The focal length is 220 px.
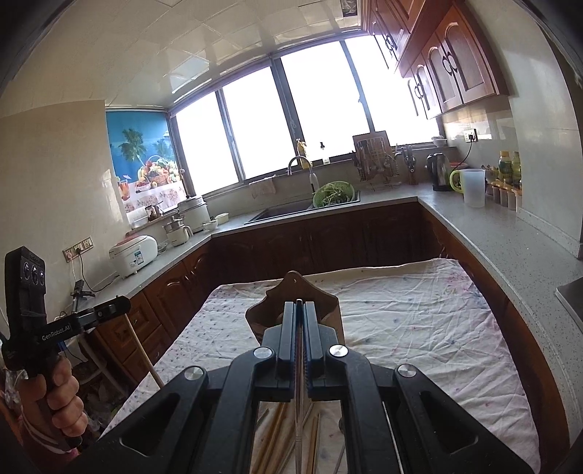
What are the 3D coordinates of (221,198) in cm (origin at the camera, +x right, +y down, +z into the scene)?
(-74.0, -51.1, 210.3)

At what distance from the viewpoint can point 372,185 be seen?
155.8 centimetres

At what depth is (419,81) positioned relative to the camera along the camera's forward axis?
3.309 ft

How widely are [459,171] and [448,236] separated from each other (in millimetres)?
324

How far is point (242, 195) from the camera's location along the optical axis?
6.621ft

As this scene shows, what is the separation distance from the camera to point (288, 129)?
6.053 feet

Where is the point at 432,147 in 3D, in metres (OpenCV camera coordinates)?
(1.139, -0.859, 1.477)

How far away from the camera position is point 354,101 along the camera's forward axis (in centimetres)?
159.9

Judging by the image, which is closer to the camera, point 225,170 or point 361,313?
point 361,313

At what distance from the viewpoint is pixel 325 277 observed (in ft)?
2.10

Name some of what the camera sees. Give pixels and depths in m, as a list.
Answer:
- wooden holder [292,288]: 0.373 m

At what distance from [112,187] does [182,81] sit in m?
1.24

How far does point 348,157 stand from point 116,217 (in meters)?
1.95

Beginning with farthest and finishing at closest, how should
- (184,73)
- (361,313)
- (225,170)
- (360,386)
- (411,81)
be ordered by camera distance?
(225,170), (184,73), (411,81), (361,313), (360,386)

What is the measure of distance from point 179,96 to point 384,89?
7.009 feet

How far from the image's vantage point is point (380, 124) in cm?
161.9

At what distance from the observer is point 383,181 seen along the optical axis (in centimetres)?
150.8

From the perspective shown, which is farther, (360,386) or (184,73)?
(184,73)
